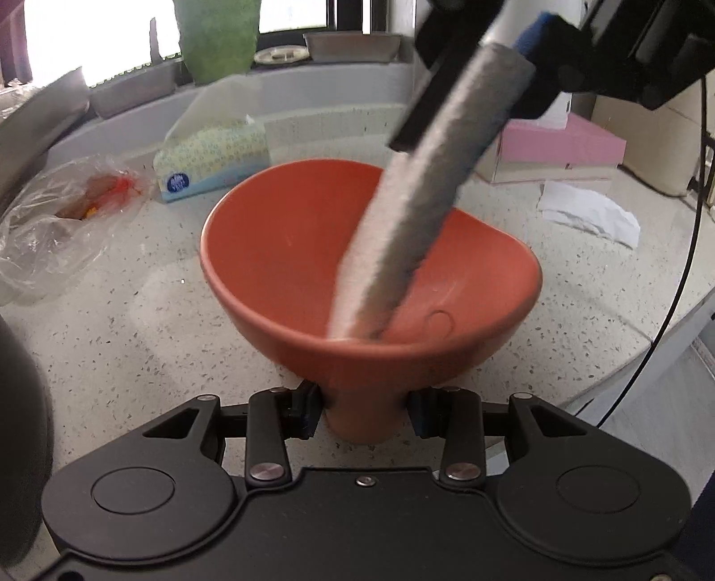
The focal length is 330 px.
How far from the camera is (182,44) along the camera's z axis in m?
0.292

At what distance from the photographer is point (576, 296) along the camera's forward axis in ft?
0.724

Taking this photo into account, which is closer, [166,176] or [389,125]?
[166,176]

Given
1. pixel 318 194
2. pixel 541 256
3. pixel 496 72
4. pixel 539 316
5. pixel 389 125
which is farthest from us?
pixel 389 125

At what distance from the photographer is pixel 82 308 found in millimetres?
205

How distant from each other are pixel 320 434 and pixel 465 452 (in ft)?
0.333

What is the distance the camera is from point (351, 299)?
0.101 meters

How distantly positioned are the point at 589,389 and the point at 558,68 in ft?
0.596

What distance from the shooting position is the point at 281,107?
38.0 centimetres

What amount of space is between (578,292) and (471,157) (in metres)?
0.209

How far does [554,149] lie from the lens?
12.85 inches

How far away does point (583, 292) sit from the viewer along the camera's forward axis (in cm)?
22.4

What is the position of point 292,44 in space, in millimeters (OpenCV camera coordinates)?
(-126, -427, 445)

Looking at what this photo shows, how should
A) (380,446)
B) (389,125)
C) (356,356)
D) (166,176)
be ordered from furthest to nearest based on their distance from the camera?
1. (389,125)
2. (166,176)
3. (380,446)
4. (356,356)

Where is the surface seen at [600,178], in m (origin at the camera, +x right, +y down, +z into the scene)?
(0.351, -0.173, 0.387)

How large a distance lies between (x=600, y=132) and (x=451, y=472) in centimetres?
53.1

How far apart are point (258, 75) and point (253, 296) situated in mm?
361

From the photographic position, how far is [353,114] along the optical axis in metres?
0.410

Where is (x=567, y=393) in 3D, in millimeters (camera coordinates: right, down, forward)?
(119, 58, 165)

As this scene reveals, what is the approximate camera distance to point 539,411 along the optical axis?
0.084 m

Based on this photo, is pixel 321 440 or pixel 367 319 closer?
pixel 367 319

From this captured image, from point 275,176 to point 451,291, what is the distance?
11.0 cm

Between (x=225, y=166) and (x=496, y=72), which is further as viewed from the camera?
(x=225, y=166)
